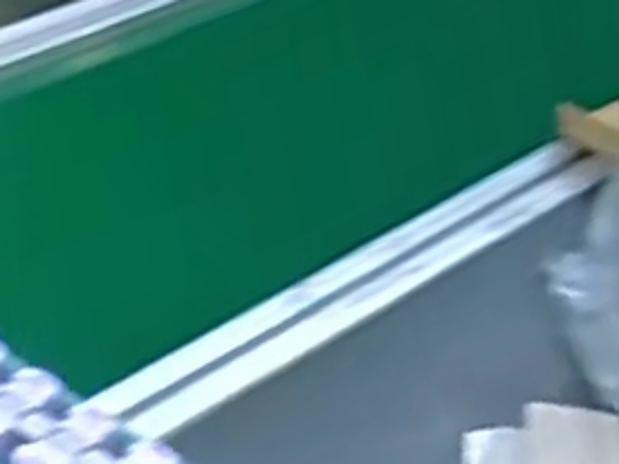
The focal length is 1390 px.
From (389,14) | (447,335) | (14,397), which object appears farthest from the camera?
(389,14)

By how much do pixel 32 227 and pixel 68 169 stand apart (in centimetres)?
6.3

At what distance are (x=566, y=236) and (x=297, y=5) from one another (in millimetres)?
526

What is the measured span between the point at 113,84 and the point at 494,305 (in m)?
0.594

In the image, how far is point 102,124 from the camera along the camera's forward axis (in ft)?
3.996

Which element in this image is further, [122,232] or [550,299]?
[122,232]

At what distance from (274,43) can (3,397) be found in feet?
2.218

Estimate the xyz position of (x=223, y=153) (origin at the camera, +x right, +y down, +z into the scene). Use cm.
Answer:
(-7.8, -7.1, 124.4)

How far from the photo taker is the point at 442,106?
120.0 cm

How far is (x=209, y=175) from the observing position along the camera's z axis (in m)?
1.253

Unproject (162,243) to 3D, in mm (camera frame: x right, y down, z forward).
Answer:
(-135, 10, 1270)

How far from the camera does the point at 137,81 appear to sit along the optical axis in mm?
1211

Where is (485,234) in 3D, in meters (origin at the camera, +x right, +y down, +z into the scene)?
(0.093, 0.001, 0.745)

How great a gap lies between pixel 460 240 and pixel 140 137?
21.58 inches

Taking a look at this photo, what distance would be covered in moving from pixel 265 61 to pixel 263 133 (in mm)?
67

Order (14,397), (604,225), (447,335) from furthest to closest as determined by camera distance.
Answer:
1. (447,335)
2. (604,225)
3. (14,397)

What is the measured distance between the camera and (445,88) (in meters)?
1.192

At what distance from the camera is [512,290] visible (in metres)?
0.703

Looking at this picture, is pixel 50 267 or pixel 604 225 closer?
pixel 604 225

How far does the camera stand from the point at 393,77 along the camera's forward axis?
46.93 inches

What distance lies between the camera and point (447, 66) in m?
1.182

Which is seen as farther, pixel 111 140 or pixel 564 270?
pixel 111 140

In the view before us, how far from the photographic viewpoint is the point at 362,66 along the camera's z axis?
1193 mm
